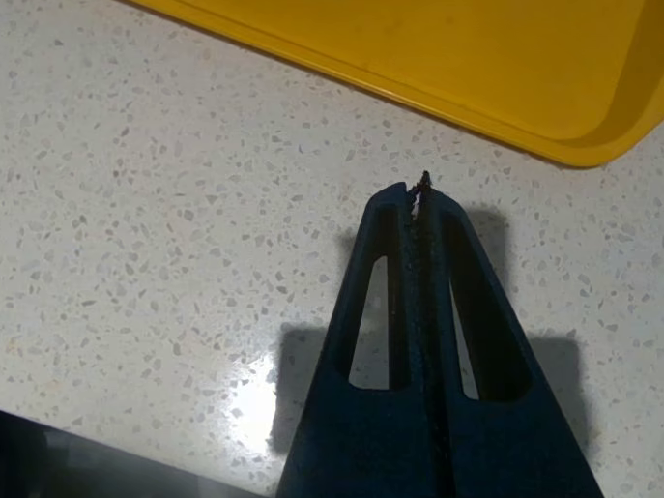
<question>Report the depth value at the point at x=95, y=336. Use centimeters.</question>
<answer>Roughly 25.1 centimeters.</answer>
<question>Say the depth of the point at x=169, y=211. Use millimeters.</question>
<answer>Somewhere near 259 millimeters.</answer>
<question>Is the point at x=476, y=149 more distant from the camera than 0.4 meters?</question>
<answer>nope</answer>
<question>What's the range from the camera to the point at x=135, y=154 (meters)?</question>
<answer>It's about 0.264 meters away.</answer>
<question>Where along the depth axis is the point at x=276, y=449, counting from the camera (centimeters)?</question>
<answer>I'd say 24.3 centimeters.</answer>
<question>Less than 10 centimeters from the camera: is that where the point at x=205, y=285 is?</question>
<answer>nope</answer>
